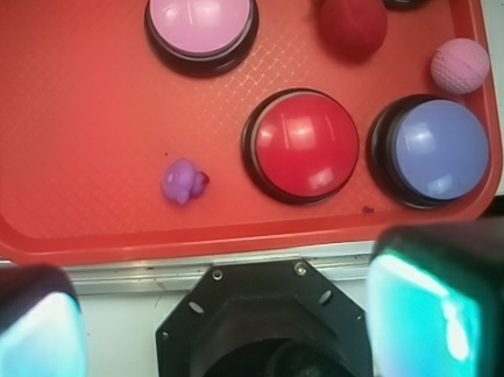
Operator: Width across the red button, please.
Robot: 0.078 m
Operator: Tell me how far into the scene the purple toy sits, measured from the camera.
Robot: 0.267 m
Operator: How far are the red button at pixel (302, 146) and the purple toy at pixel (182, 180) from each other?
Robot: 0.086 m
